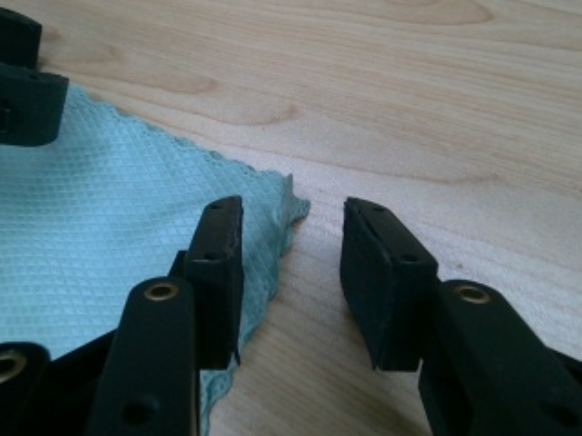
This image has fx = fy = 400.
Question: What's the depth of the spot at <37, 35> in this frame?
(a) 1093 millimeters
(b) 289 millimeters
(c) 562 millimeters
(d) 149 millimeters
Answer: (d)

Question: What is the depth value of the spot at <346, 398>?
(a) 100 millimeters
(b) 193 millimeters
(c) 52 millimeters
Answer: (a)

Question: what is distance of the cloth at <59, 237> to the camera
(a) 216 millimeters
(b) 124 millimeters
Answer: (b)

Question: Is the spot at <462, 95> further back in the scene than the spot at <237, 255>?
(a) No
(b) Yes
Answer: (b)

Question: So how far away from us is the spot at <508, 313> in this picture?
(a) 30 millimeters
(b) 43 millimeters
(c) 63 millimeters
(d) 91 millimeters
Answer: (c)

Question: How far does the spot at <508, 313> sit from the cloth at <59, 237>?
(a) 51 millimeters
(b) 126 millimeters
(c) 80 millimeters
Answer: (b)

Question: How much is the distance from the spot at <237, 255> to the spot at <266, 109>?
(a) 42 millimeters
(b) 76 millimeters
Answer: (b)

